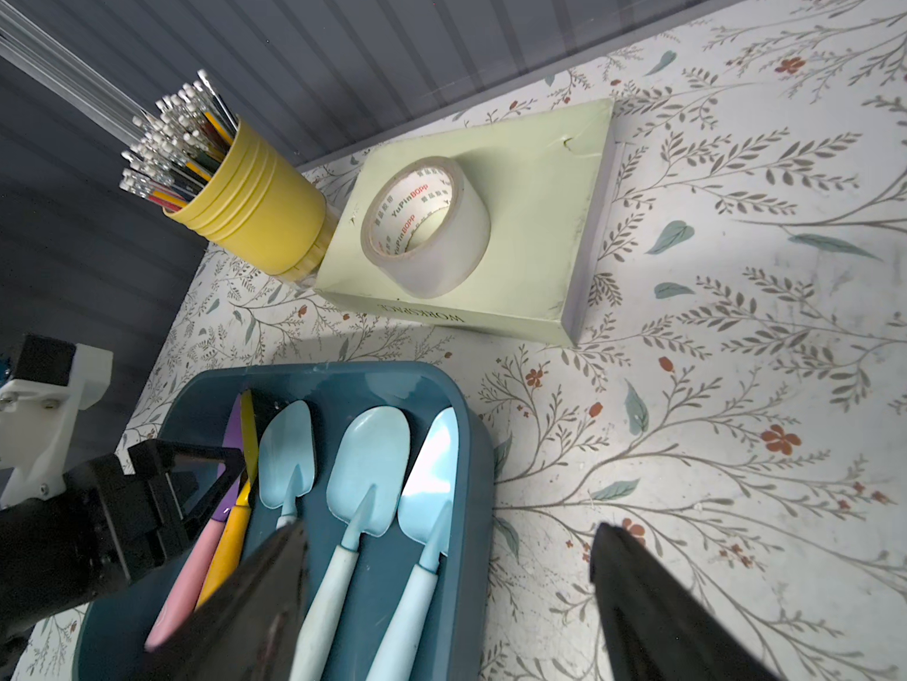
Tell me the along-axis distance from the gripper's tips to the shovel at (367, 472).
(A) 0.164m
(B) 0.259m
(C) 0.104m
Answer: (A) 0.164m
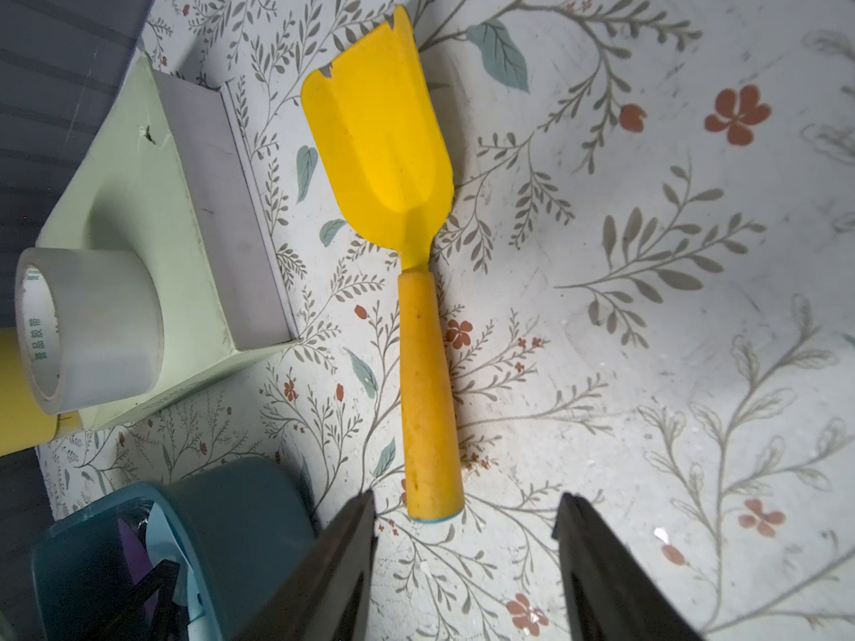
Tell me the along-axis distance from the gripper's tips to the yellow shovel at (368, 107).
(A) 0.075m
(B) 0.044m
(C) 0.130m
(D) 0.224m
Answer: (C) 0.130m
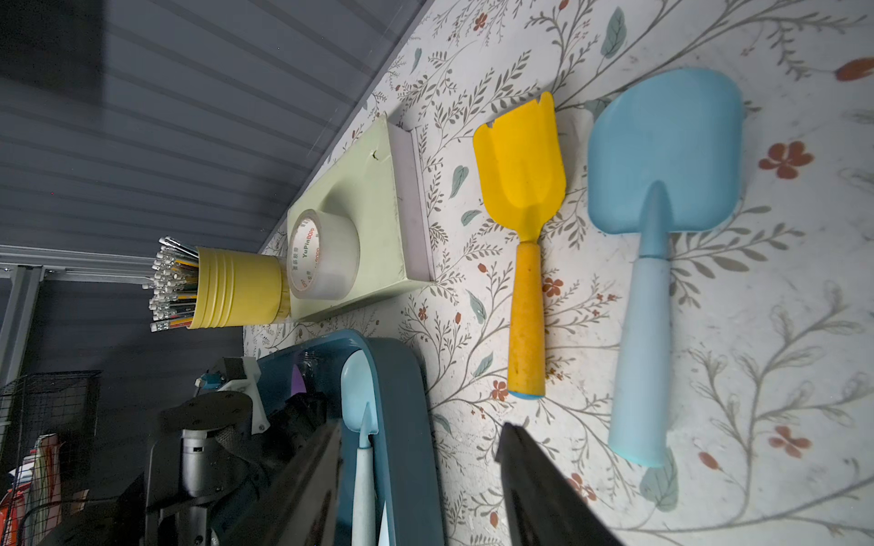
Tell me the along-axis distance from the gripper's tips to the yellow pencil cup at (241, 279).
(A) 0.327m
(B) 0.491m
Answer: (A) 0.327m
